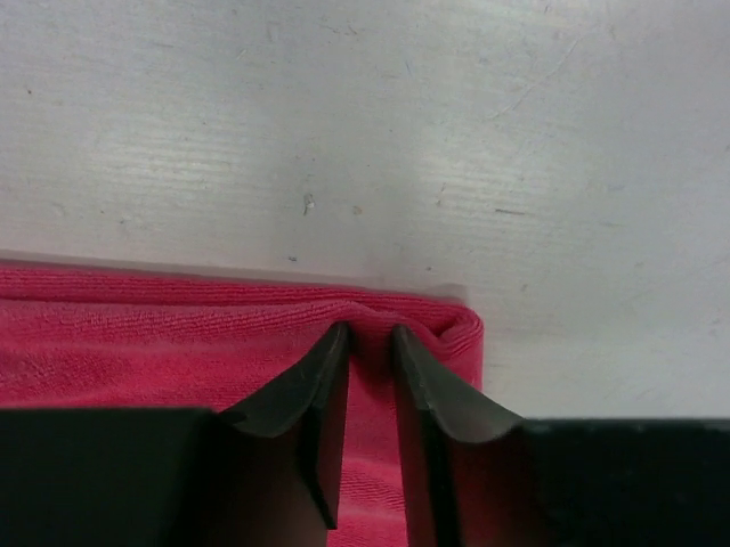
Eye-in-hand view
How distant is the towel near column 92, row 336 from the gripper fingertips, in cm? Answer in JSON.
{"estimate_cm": 9.1}

